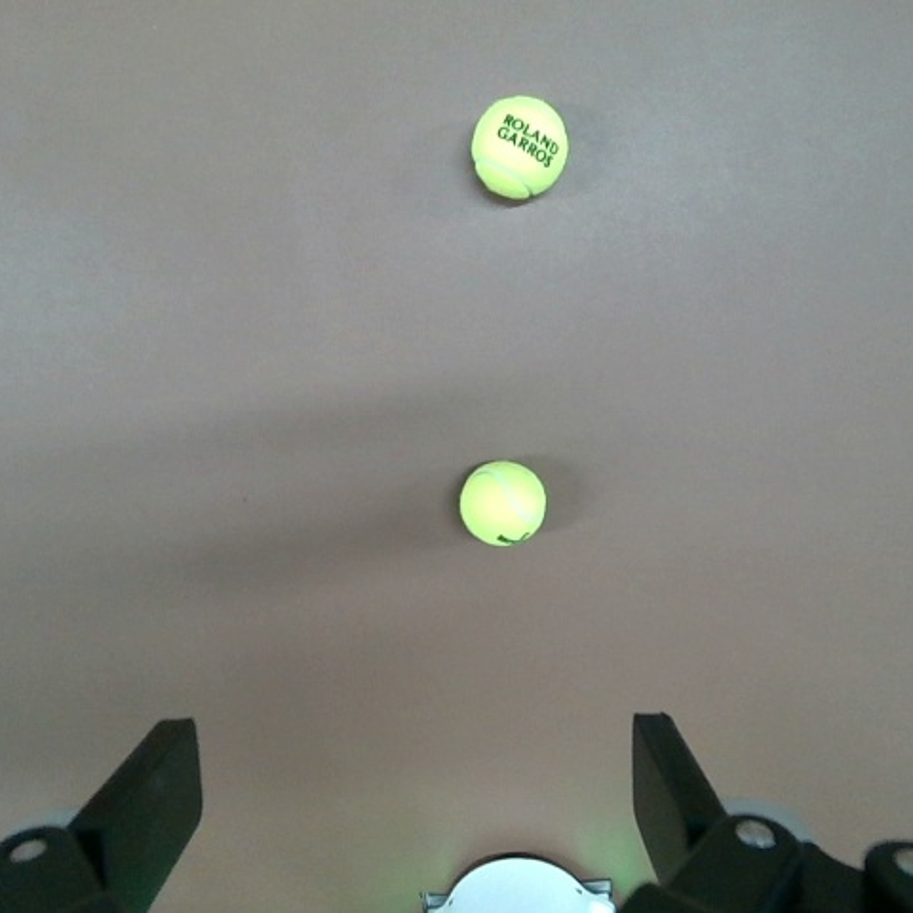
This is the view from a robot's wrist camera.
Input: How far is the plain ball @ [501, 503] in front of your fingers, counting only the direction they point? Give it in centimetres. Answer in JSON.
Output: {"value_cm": 39.9}
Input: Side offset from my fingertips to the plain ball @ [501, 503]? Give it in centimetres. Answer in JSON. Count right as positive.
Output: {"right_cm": 4.2}
